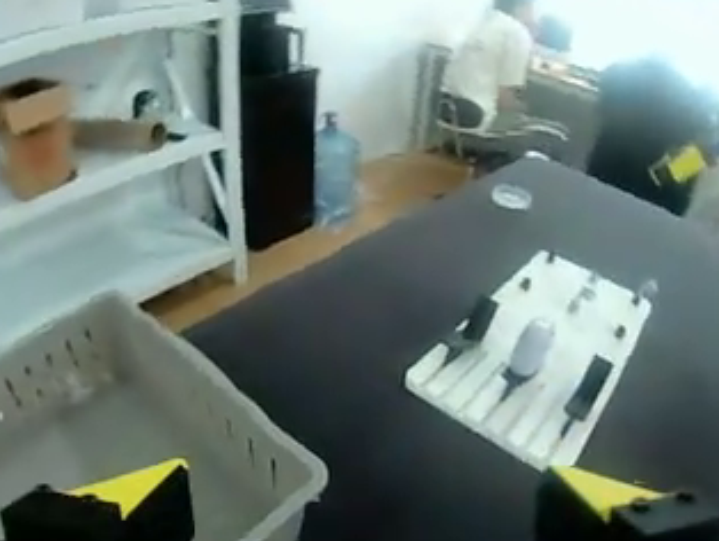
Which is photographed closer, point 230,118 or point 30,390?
point 30,390

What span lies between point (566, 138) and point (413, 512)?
2412 millimetres

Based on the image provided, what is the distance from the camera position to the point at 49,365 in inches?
12.77

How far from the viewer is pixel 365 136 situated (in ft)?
8.579

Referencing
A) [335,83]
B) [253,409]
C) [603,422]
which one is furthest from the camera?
[335,83]

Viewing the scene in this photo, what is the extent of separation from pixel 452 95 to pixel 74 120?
4.730 ft

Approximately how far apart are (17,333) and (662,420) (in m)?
1.597

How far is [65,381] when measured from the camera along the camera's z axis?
33.9 centimetres

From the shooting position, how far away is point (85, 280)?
145.5 centimetres

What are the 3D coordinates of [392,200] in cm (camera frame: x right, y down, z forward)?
(16.1, -34.2, 233.7)

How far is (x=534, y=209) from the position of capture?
0.704 metres

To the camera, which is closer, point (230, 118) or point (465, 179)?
point (230, 118)

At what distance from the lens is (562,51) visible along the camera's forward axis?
95.53 inches

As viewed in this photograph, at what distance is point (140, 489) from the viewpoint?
84 mm

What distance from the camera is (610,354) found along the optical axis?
426mm

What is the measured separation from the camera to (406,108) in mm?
2730

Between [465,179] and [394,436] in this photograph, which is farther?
[465,179]

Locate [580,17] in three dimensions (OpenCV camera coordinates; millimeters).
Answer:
(1317, -1537, 2393)

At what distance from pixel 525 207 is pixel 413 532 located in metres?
0.547

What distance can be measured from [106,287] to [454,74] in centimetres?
156.7

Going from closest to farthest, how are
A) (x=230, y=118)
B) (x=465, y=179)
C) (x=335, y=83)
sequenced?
(x=230, y=118) → (x=335, y=83) → (x=465, y=179)

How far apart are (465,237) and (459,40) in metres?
2.594

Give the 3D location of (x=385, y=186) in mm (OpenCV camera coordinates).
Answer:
(135, -432, 2467)
